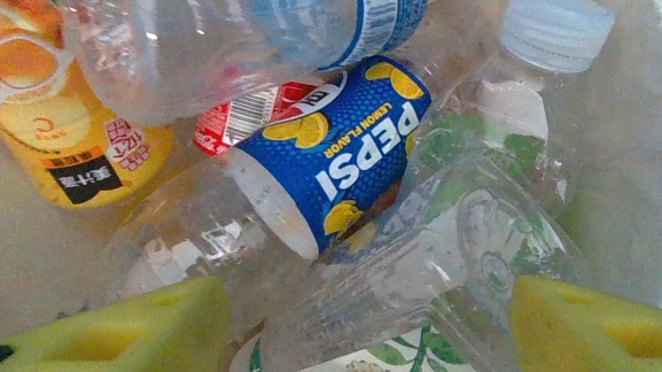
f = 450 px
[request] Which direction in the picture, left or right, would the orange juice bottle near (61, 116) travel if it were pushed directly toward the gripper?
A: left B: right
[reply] B: right
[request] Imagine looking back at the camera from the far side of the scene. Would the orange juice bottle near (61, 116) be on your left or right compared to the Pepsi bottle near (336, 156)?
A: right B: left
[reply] A: right
